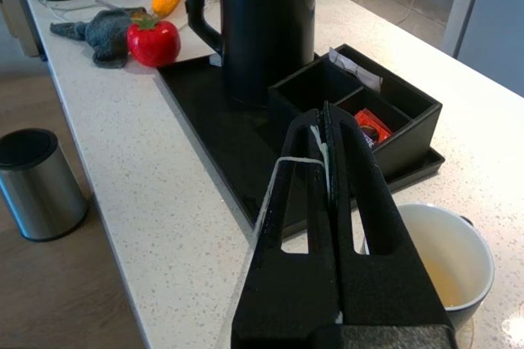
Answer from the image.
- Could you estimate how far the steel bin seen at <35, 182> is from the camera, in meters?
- 1.322 meters.
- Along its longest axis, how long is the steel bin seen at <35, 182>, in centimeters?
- 39.2 centimeters.
